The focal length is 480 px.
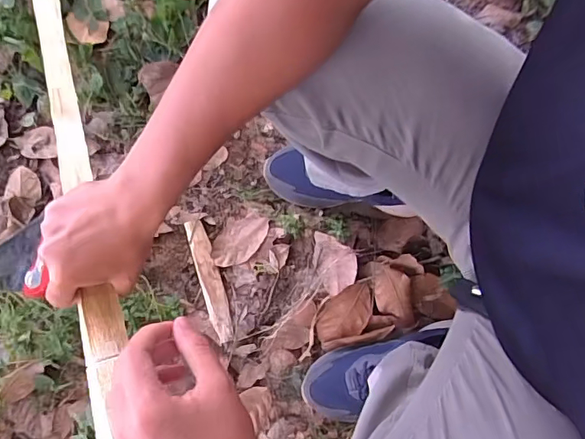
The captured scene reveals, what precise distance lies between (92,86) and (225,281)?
0.413 metres

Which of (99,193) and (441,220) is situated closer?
(99,193)

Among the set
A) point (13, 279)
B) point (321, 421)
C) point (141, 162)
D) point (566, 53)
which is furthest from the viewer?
point (321, 421)

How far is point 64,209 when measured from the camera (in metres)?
0.408

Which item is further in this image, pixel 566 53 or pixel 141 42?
pixel 141 42

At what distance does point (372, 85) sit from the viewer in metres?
0.418

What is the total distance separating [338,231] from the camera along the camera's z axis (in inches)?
30.41

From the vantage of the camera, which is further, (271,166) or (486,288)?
(271,166)

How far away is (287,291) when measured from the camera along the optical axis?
816mm

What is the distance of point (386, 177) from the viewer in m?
0.516

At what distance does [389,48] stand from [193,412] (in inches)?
12.92

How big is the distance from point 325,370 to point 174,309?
26.9 cm

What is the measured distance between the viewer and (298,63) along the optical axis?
35.1cm

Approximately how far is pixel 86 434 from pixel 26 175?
0.451 meters

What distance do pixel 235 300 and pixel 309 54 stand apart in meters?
0.551

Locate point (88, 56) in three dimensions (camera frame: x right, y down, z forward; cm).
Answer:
(-36.7, -29.2, 85.6)

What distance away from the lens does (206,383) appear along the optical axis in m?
0.325

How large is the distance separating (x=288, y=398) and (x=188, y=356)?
491 mm

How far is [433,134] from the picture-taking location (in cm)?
45.7

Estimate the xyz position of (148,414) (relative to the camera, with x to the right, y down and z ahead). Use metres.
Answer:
(-0.089, 0.120, 0.294)

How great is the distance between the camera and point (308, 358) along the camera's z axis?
2.599 feet

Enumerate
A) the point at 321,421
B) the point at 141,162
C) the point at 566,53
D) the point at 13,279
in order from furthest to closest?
the point at 321,421 → the point at 13,279 → the point at 141,162 → the point at 566,53

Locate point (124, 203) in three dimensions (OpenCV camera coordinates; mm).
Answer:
(-140, -14, 396)
